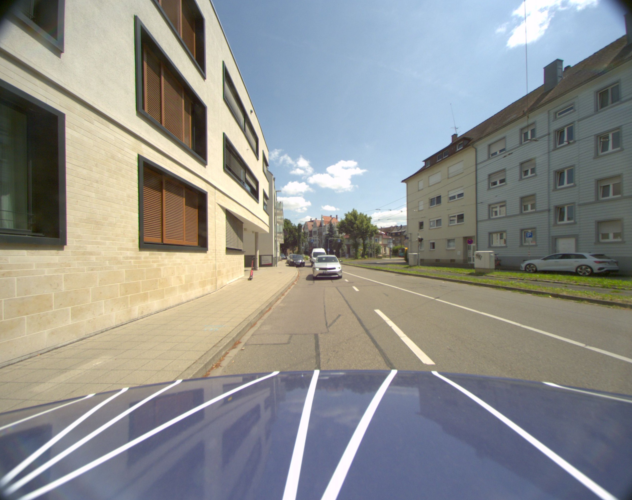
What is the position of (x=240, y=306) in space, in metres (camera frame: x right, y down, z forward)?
(-2.28, 1.73, 6.92)

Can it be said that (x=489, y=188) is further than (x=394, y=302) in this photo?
Yes

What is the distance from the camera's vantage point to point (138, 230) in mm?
5147

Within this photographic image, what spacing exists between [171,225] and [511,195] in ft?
90.6

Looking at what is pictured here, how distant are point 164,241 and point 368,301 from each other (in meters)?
6.42

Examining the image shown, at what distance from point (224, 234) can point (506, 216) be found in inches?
1019

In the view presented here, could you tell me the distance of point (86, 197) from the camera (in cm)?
401

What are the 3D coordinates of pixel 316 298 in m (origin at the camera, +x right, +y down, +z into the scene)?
(0.01, 1.90, 8.94)

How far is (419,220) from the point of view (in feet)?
114

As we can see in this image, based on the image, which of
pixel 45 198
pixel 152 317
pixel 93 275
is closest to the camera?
pixel 45 198

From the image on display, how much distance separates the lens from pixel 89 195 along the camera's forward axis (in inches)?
160

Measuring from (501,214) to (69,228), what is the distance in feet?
98.1

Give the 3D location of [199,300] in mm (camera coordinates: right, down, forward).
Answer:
(-3839, 1651, 7496)

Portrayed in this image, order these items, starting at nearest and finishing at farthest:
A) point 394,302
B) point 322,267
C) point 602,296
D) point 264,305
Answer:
point 264,305 → point 394,302 → point 602,296 → point 322,267

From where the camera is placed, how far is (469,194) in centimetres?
2616

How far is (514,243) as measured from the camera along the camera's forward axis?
21.4 m

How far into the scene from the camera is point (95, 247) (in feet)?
13.6

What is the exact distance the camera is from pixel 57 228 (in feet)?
11.5

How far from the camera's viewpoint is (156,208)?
5.97 m

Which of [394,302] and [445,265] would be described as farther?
[445,265]

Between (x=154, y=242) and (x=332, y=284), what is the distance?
29.1ft

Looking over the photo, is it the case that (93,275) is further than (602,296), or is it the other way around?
(602,296)

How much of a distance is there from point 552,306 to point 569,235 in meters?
17.0
